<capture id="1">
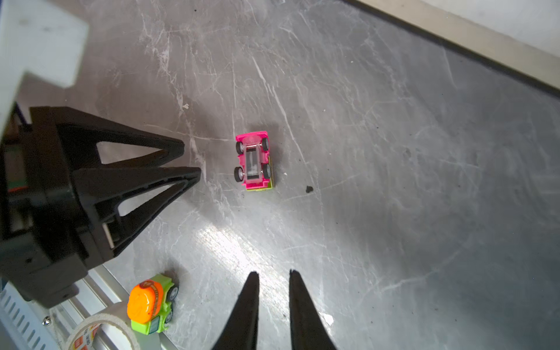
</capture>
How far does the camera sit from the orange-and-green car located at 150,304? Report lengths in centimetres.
17.4 cm

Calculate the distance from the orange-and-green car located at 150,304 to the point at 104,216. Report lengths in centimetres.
11.0 cm

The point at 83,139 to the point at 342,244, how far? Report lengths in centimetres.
21.2 cm

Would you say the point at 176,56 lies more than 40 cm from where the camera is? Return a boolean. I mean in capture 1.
false

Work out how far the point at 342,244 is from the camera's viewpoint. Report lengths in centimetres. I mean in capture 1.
18.0 cm

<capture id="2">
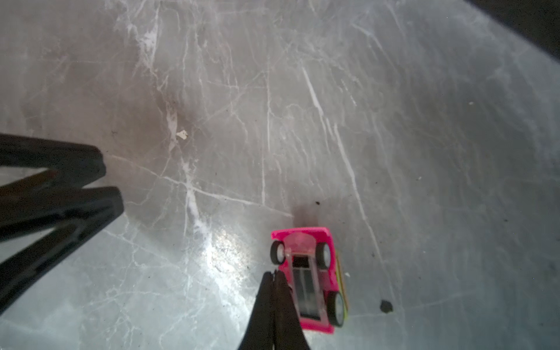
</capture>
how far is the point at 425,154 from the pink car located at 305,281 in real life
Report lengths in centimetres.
10.1 cm

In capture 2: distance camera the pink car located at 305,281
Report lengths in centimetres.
9.2 cm

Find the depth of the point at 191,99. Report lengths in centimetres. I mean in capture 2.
13.6 cm

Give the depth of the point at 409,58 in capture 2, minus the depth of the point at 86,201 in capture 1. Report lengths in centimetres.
2.6 cm

